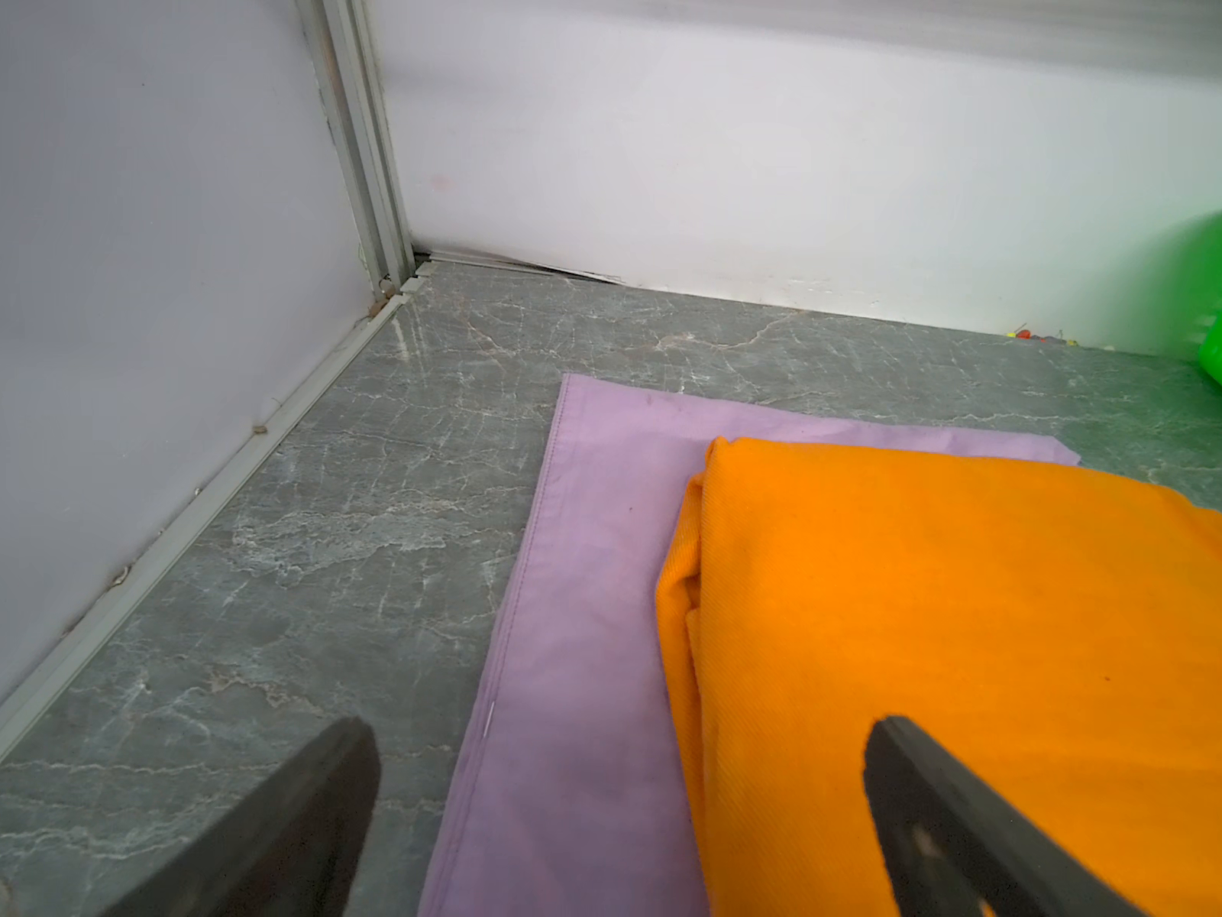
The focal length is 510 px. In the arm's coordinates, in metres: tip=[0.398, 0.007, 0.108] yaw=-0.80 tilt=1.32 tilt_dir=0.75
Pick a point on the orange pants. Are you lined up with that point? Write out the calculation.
Orange pants: pixel (985, 620)
Spot straight below the gripper: (592, 873)
Offset right in the image: about 0.130 m
Offset up in the image: about 0.056 m
Image right, in the arm's axes = (cos(yaw), sin(yaw)) = (cos(-0.80), sin(-0.80)) = (0.697, -0.717)
Image up, in the arm's axes = (-sin(yaw), cos(yaw)) = (0.717, 0.697)
Move = offset right * image right + offset up * image up = 0.130 * (0.697, -0.717) + 0.056 * (0.717, 0.697) = (0.131, -0.054) m
Goal = tip + move = (0.398, 0.007) + (0.131, -0.054) = (0.529, -0.047) m
Length of the move = sqrt(0.131^2 + (-0.054)^2) = 0.142 m
Lined up (within 0.02 m)? 0.142 >= 0.02, so no
